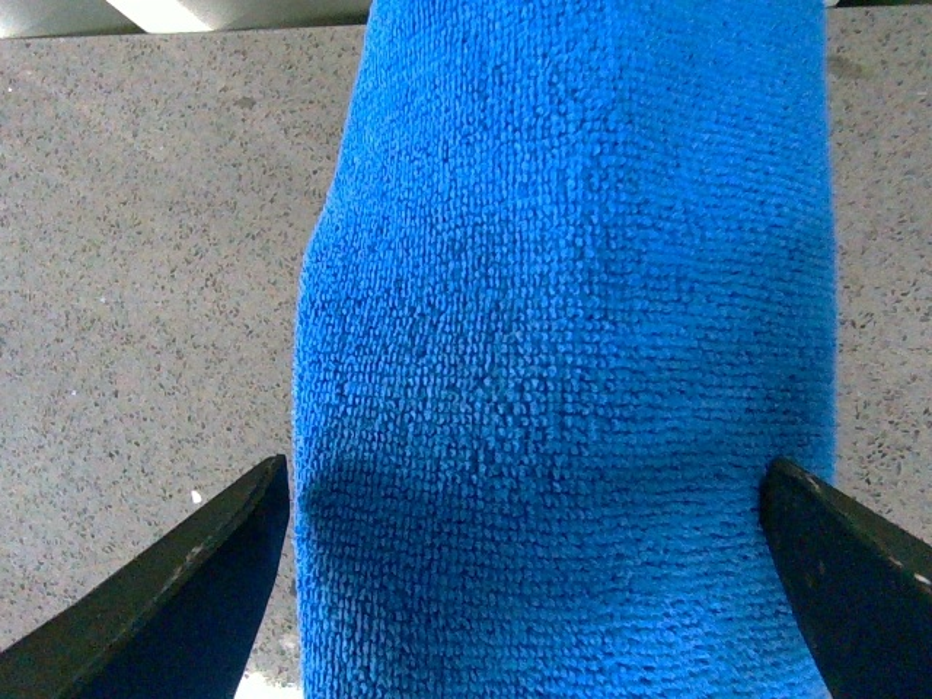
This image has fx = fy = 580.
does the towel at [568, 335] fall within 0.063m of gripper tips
yes

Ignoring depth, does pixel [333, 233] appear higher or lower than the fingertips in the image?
higher

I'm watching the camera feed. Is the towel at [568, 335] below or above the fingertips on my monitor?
above

